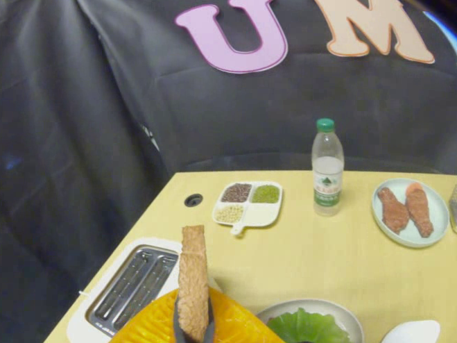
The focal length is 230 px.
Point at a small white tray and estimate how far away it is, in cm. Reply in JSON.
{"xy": [260, 212], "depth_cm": 48.6}
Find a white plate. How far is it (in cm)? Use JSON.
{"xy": [318, 306], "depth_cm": 27.1}
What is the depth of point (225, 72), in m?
0.516
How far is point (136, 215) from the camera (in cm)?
82.7
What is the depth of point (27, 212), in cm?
53.6
